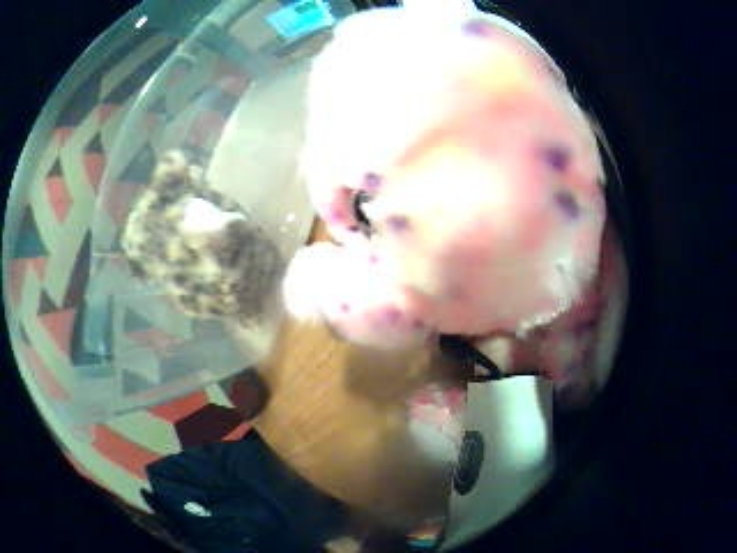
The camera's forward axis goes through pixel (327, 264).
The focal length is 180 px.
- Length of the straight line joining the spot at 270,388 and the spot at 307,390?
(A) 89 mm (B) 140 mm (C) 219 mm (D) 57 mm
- (D) 57 mm
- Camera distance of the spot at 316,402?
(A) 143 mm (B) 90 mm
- (A) 143 mm
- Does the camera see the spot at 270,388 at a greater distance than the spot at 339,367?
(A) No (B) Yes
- (B) Yes
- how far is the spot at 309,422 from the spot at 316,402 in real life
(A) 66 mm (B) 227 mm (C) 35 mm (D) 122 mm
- (C) 35 mm
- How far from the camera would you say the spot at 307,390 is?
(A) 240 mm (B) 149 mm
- (B) 149 mm
